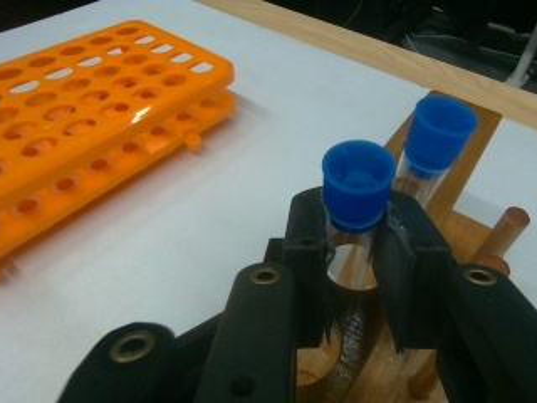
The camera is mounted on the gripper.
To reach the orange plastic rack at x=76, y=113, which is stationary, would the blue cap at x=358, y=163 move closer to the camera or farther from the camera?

farther

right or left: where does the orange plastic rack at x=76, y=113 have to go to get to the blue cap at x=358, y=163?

right

